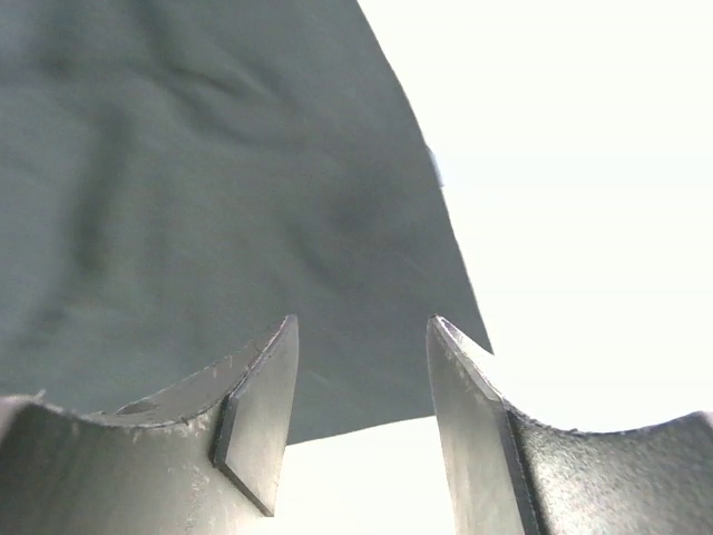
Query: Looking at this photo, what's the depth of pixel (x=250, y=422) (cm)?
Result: Somewhere near 9.3 centimeters.
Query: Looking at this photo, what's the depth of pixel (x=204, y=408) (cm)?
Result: Somewhere near 7.6 centimeters.
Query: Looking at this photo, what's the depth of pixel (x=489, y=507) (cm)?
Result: Somewhere near 8.0 centimeters.
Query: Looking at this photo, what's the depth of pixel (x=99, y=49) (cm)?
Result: Somewhere near 18.0 centimeters.
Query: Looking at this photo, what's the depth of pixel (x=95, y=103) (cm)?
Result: Somewhere near 18.7 centimeters.
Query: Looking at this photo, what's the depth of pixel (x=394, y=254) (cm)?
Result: Somewhere near 20.7 centimeters.
